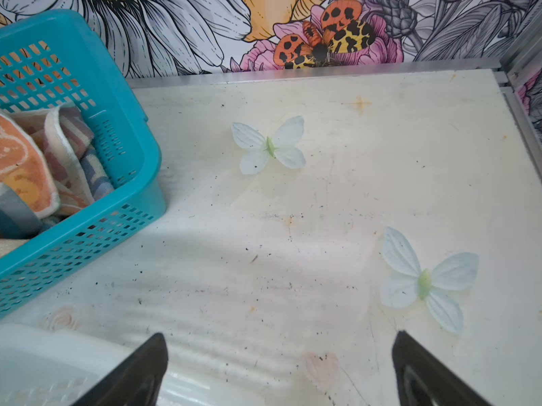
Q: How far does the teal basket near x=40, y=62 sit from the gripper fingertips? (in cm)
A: 39.4 cm
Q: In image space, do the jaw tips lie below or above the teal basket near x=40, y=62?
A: below
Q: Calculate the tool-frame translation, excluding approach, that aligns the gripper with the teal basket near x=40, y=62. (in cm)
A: left 27.6 cm, then up 11.7 cm
